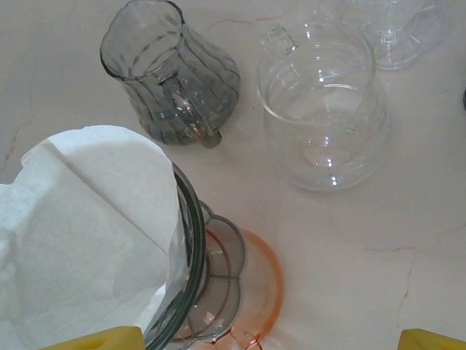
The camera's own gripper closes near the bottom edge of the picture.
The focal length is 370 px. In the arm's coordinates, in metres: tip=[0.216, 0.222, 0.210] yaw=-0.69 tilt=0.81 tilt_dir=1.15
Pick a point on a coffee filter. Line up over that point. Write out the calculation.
Coffee filter: pixel (81, 234)
Where the gripper would land: (339, 336)
Offset right in the image ≈ -0.106 m
Offset up in the image ≈ 0.047 m
Image right, in the arm's axes = (cos(yaw), sin(yaw)) = (cos(-0.69), sin(-0.69)) = (0.771, -0.637)
Image up, in the arm's axes = (-sin(yaw), cos(yaw)) = (0.637, 0.771)
Move = offset right * image right + offset up * image up = -0.106 * (0.771, -0.637) + 0.047 * (0.637, 0.771) = (-0.052, 0.104) m
New position = tip + move = (0.216, 0.222) + (-0.052, 0.104) = (0.164, 0.326) m
Length of the move = sqrt((-0.052)^2 + 0.104^2) = 0.116 m
Lined up before moving (within 0.02 m)? 0.116 >= 0.02, so no
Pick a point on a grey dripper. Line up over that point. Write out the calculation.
Grey dripper: pixel (190, 272)
Where the gripper would land: (339, 336)
Offset right in the image ≈ -0.042 m
Offset up in the image ≈ 0.026 m
Image right, in the arm's axes = (cos(yaw), sin(yaw)) = (cos(-0.69), sin(-0.69)) = (0.771, -0.637)
Image up, in the arm's axes = (-sin(yaw), cos(yaw)) = (0.637, 0.771)
Move = offset right * image right + offset up * image up = -0.042 * (0.771, -0.637) + 0.026 * (0.637, 0.771) = (-0.016, 0.047) m
New position = tip + move = (0.216, 0.222) + (-0.016, 0.047) = (0.200, 0.269) m
Length of the move = sqrt((-0.016)^2 + 0.047^2) = 0.050 m
Lined up before moving (within 0.02 m)? 0.050 >= 0.02, so no
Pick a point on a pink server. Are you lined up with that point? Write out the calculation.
Pink server: pixel (253, 272)
Where the gripper would land: (339, 336)
Offset right in the image ≈ -0.068 m
Offset up in the image ≈ 0.051 m
Image right, in the arm's axes = (cos(yaw), sin(yaw)) = (cos(-0.69), sin(-0.69)) = (0.771, -0.637)
Image up, in the arm's axes = (-sin(yaw), cos(yaw)) = (0.637, 0.771)
Move = offset right * image right + offset up * image up = -0.068 * (0.771, -0.637) + 0.051 * (0.637, 0.771) = (-0.020, 0.083) m
New position = tip + move = (0.216, 0.222) + (-0.020, 0.083) = (0.196, 0.305) m
Length of the move = sqrt((-0.020)^2 + 0.083^2) = 0.085 m
Lined up (within 0.02 m)? 0.085 >= 0.02, so no
